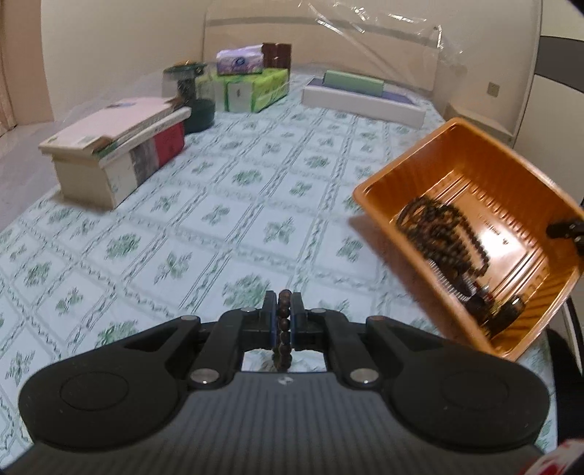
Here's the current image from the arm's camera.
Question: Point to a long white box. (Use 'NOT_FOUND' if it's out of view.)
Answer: [361, 102]

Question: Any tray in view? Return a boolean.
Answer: true

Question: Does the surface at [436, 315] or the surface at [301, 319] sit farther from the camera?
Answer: the surface at [436, 315]

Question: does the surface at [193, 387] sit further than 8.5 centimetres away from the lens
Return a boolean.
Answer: false

